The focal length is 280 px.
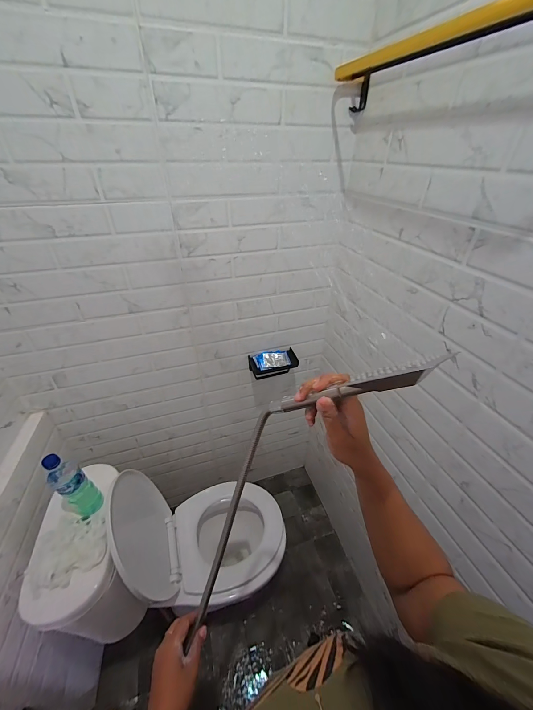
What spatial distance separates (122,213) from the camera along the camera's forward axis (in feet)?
2.304

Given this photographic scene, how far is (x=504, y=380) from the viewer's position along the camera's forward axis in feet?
1.670

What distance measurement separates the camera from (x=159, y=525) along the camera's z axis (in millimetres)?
1004

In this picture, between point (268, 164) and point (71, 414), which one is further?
point (71, 414)

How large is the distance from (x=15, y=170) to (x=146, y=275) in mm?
324

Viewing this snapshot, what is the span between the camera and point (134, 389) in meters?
1.021

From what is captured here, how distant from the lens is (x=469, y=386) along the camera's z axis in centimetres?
57.7

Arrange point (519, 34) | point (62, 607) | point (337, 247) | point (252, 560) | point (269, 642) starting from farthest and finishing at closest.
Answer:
1. point (269, 642)
2. point (252, 560)
3. point (337, 247)
4. point (62, 607)
5. point (519, 34)

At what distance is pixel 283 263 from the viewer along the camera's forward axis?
90.7cm

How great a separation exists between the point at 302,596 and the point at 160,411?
39.27 inches

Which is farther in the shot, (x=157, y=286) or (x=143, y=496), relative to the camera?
(x=143, y=496)

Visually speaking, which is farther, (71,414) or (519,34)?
(71,414)

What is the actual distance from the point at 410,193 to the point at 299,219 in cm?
31.2

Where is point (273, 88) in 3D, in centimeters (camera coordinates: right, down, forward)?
(1.6, -62.0, 65.2)

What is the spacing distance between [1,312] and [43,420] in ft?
1.263

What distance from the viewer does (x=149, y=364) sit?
0.978 metres

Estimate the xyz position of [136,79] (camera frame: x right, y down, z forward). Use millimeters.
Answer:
(-267, -566, 577)

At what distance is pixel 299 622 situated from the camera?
115.3 centimetres

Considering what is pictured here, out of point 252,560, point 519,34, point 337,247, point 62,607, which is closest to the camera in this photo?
point 519,34

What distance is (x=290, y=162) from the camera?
750 mm

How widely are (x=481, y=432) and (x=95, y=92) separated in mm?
1043

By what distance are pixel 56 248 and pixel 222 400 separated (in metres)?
0.741

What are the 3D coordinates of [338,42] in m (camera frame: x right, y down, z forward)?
(0.162, -0.705, 0.634)
